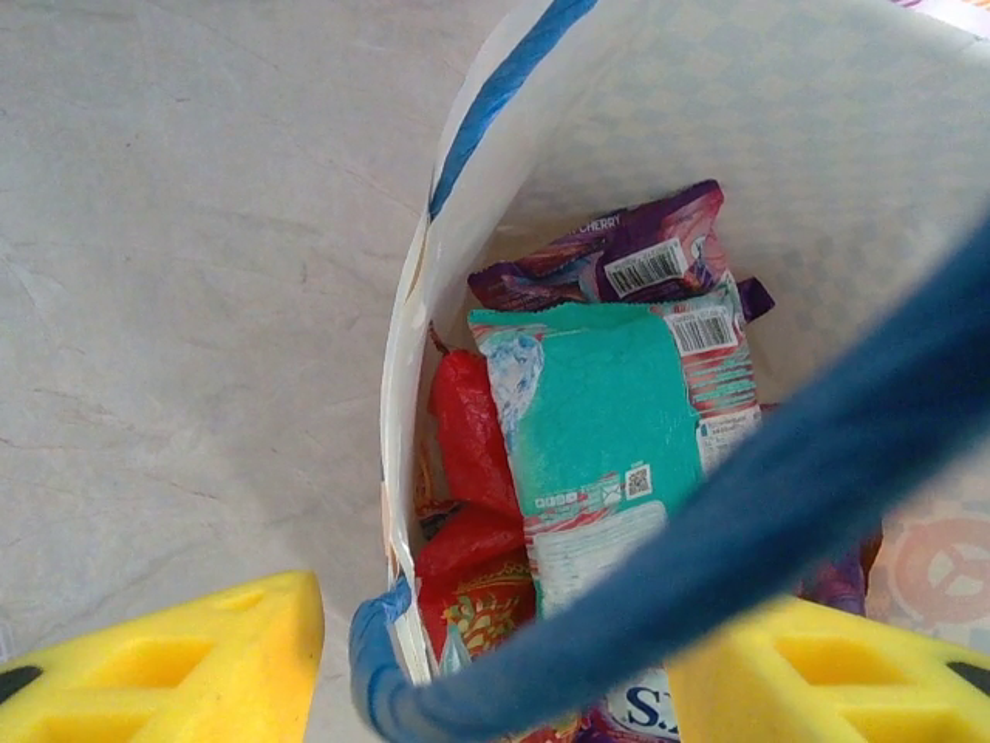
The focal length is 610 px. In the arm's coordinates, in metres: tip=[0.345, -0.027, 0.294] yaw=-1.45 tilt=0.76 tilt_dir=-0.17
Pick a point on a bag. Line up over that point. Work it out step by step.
Bag: pixel (832, 116)
Going straight down, the gripper lands at: (363, 559)
Gap right in the image ≈ 0.132 m
Gap up in the image ≈ 0.145 m
Image right, in the arm's axes = (cos(yaw), sin(yaw)) = (cos(-1.45), sin(-1.45)) = (0.121, -0.993)
Image up, in the arm's axes = (-sin(yaw), cos(yaw)) = (0.993, 0.121)
Move = gap right * image right + gap up * image up = 0.132 * (0.121, -0.993) + 0.145 * (0.993, 0.121) = (0.160, -0.114) m
New position = tip + move = (0.345, -0.027) + (0.160, -0.114) = (0.505, -0.141) m
Distance to move = sqrt(0.160^2 + (-0.114)^2) = 0.196 m
Lined up already (within 0.02 m)? 0.196 >= 0.02, so no
